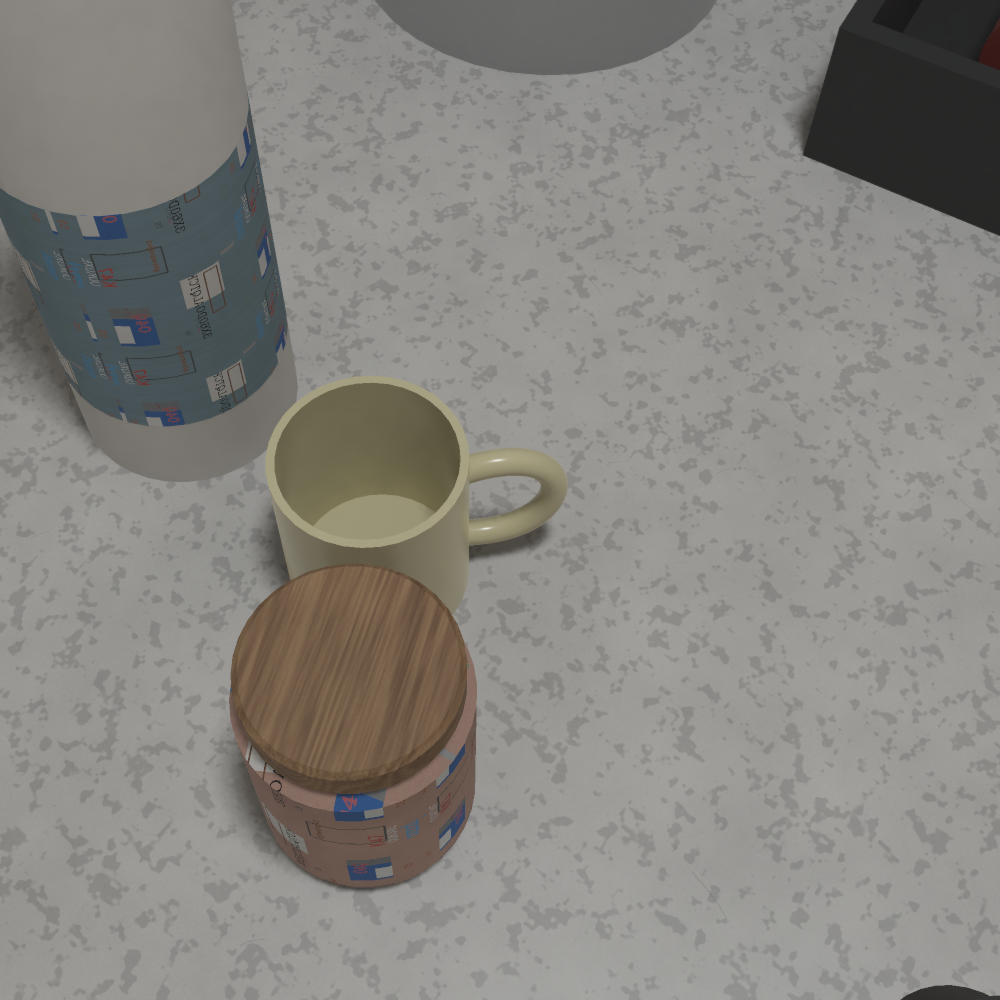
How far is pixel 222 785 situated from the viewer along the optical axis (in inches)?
19.56

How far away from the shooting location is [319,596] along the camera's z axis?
0.417 meters

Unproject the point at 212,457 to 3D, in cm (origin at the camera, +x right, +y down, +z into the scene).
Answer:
(-11.2, -1.7, 55.0)

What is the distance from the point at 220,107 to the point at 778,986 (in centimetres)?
33.3

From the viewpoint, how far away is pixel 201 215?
0.445 meters

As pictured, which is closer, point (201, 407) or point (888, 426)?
point (201, 407)

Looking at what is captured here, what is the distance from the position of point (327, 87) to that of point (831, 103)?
0.776ft

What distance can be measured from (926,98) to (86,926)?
46.7cm

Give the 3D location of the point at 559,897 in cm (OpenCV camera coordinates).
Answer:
(2.0, 13.6, 47.9)

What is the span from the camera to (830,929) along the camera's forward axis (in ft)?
1.561

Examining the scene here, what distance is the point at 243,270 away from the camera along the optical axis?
48.2cm

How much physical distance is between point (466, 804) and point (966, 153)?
0.360 meters

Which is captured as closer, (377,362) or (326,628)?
(326,628)

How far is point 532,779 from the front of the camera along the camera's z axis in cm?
50.0

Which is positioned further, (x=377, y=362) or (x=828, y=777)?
(x=377, y=362)

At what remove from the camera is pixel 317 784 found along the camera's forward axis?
1.299 ft

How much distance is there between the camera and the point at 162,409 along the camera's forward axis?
516 mm
